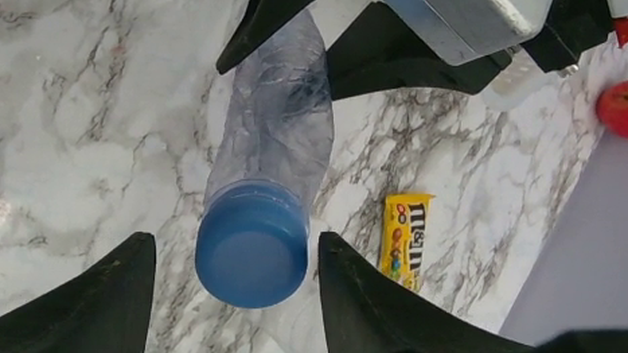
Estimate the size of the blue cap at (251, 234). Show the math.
True size ≈ 3.6 cm
Edge pixels: (251, 182), (251, 307)
Size in the image = 307 - 182 = 125 px
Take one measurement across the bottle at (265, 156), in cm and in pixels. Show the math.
True size ≈ 4.1 cm
Edge pixels: (219, 147), (325, 169)
Size in the image = sqrt((325 - 219)^2 + (169 - 147)^2) = 108 px
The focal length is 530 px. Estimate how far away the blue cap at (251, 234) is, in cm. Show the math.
Depth = focal length * true size / size in the image = 530 * 3.6 / 125 = 15.3 cm
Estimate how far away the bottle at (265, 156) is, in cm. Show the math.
Depth = focal length * true size / size in the image = 530 * 4.1 / 108 = 20.1 cm
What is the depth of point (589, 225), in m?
0.706
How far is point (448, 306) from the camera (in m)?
0.645
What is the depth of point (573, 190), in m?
0.742
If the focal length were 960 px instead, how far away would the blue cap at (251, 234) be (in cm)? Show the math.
Depth = focal length * true size / size in the image = 960 * 3.6 / 125 = 27.6 cm
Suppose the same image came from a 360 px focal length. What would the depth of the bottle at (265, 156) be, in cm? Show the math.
Depth = focal length * true size / size in the image = 360 * 4.1 / 108 = 13.7 cm
